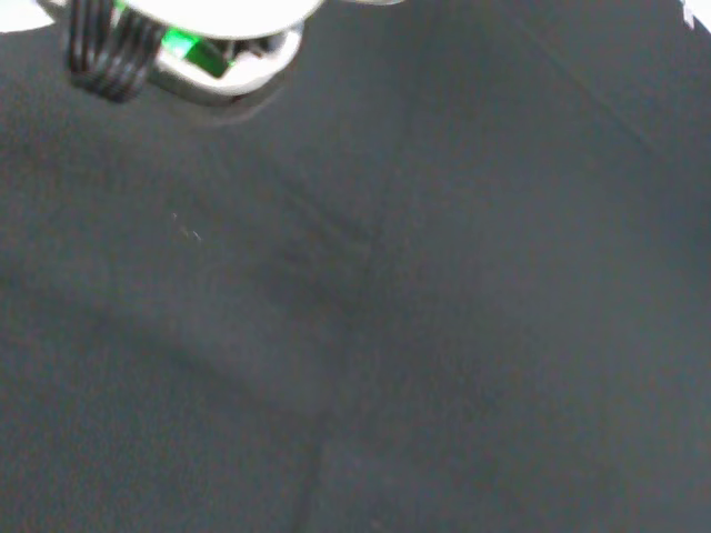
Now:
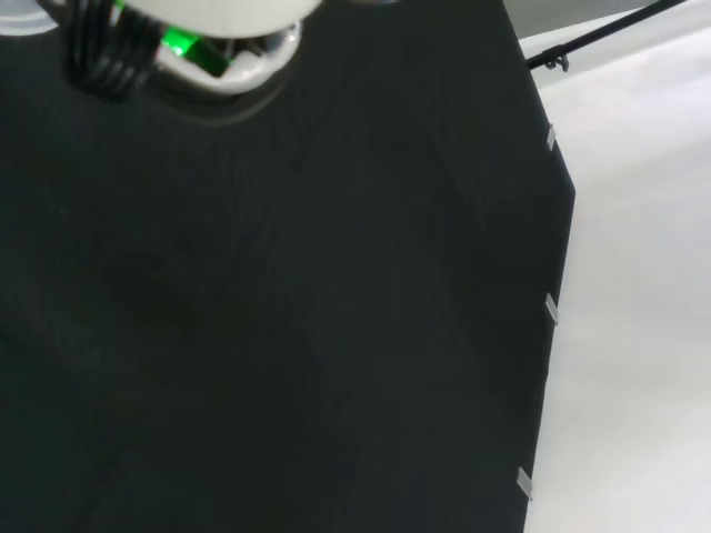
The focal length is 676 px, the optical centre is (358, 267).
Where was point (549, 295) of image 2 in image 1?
out of view
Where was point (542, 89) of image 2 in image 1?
out of view
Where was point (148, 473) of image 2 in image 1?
[351, 463]
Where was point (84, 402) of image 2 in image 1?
[269, 407]
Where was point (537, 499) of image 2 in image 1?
out of view
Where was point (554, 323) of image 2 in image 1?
out of view
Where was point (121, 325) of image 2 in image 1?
[281, 327]
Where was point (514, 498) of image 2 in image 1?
out of view
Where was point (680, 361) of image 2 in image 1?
out of view
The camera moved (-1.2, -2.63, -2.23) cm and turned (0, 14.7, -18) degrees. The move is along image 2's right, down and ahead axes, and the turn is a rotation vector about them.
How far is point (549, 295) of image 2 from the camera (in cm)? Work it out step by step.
Match in image 1: out of view, so can't triangulate
Depth by eye ~ 90.3 cm
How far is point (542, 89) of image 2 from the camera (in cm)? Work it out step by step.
Match in image 1: out of view, so can't triangulate
Depth by eye ~ 121.6 cm
